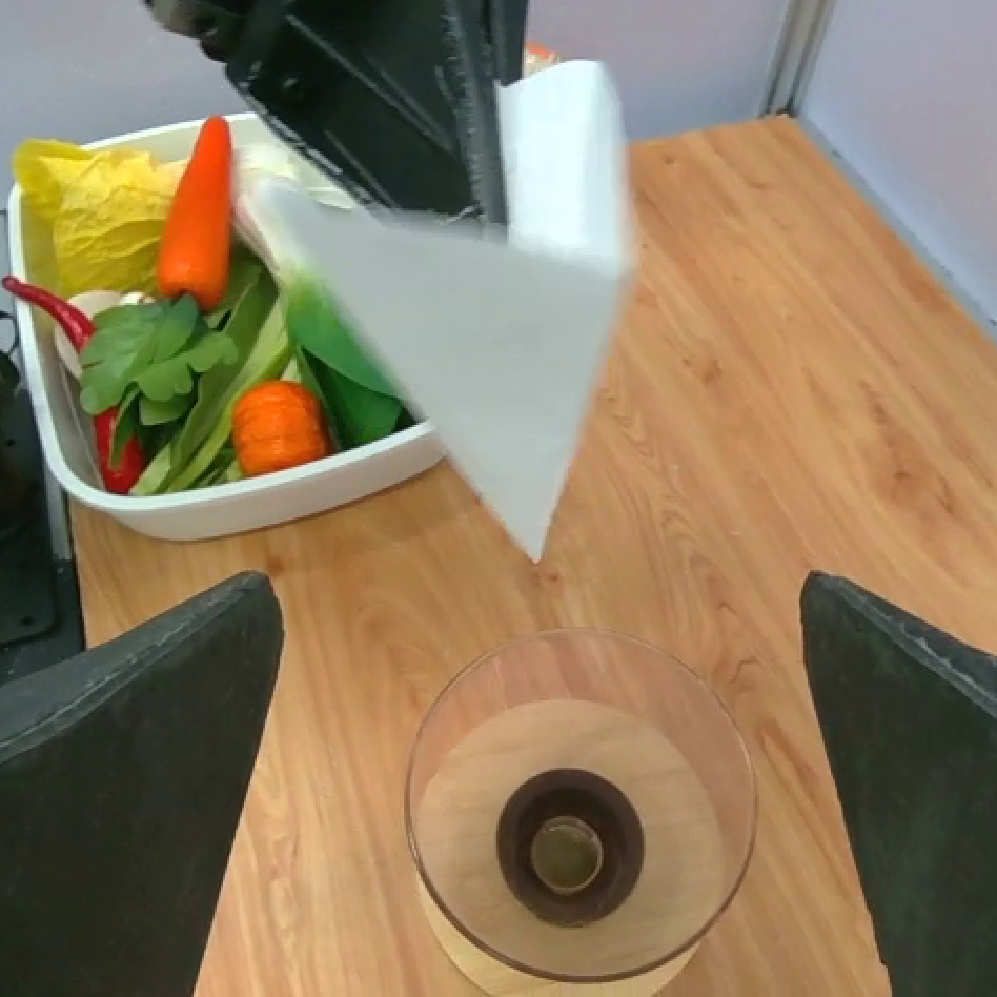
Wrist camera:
Query: Estimate the straight-line distance from the gripper tips to the dripper @ (581, 806). Measure in metres. Roughly is fine. Digits only.
Result: 0.25
Query: What is the projected distance from the fingertips to the filter @ (491, 337) along the approach direction, in metres? Roughly is fine. Digits only.
Result: 0.04
Query: how far ahead of the gripper tips is the tub @ (215, 505) along its axis
Measure in metres. Roughly is fine. Digits only.
Result: 0.24
